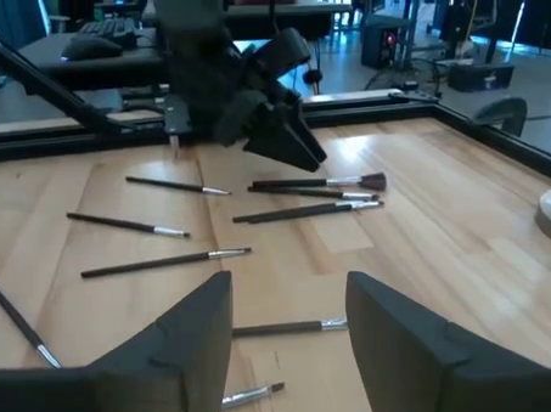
1. How far away from the viewer does the silver ferrule near (44, 351) sit? Give it in cm.
25.2
2. How much farther forward along the tool axis is the brush handle near (195, 257) than the fingertips? Give it in cm.
20.6
3. Do you need to move left to be aligned with the brush handle near (195, 257)? True or false?
True.
4. lateral offset of the silver ferrule near (44, 351) from the gripper fingers? Give it in cm. Positive means right.
-14.7
